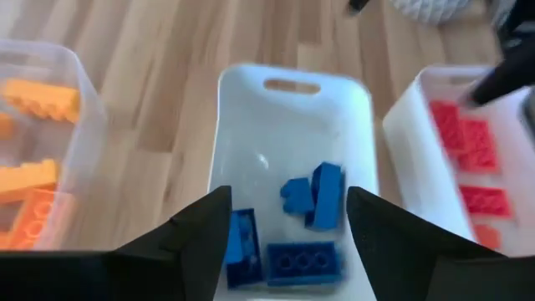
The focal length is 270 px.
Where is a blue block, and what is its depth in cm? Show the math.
Position in the image: (303, 263)
Edges: (268, 265), (340, 262)
Apparent size = √((340 − 268)² + (265 − 262)²) = 72 px
Actual size ≈ 6.8 cm
Depth = focal length × actual size / apparent size = 270 × 6.8 / 72 = 25.5 cm
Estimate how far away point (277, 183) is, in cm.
29.0
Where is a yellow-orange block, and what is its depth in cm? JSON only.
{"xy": [42, 99], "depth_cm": 25.4}
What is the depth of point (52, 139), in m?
0.275
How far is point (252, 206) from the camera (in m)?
0.279
